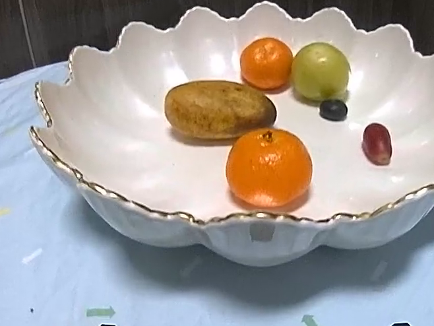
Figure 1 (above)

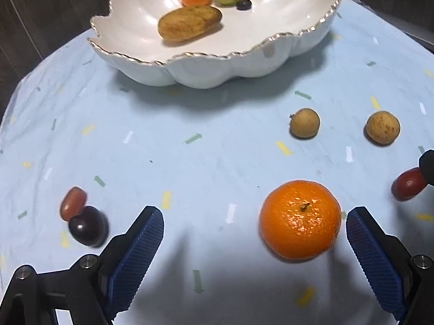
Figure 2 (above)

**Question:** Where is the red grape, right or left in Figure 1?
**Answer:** Right

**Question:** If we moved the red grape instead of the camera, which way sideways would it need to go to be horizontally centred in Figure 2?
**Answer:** Right

